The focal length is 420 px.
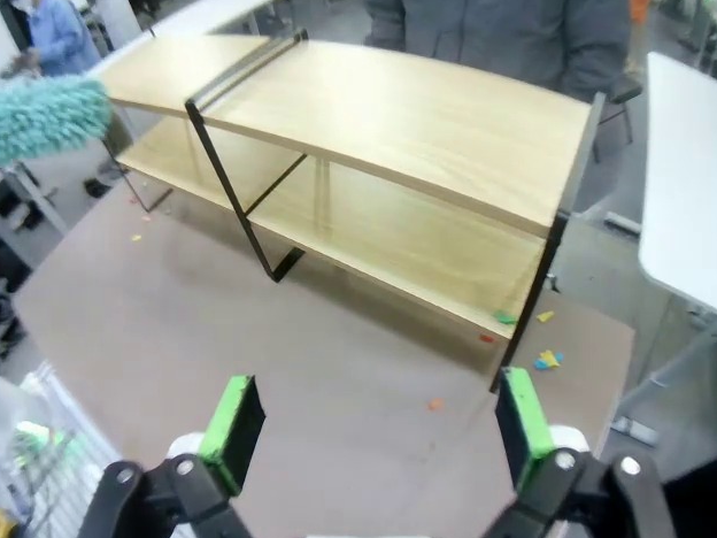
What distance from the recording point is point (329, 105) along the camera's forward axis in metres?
0.408

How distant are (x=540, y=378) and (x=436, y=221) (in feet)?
0.901

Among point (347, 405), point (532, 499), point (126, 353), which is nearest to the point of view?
point (532, 499)

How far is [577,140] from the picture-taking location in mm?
344

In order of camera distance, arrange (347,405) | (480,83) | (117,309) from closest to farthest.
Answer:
(480,83) → (347,405) → (117,309)

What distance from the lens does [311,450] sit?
0.536 meters

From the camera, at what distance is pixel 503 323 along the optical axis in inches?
17.19

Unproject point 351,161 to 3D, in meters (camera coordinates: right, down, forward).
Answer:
(-0.007, -0.095, 0.358)

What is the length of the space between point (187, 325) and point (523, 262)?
21.55 inches

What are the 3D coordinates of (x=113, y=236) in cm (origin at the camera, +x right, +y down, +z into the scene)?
(-56.5, -7.7, 84.2)

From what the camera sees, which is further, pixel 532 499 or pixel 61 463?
pixel 61 463

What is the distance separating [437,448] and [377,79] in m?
0.468

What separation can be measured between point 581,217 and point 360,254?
1605 mm

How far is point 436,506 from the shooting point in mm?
471

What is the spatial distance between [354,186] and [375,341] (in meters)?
0.233

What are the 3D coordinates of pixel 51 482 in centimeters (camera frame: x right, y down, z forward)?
(-67.6, 46.2, 64.2)

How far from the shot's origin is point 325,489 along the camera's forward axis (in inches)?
19.73

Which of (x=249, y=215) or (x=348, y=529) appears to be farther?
(x=249, y=215)

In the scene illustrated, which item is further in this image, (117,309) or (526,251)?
(117,309)

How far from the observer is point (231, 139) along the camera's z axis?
2.326 ft

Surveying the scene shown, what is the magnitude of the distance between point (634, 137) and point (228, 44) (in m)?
2.552

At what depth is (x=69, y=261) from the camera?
0.820 m

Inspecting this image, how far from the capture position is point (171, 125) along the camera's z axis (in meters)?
0.778
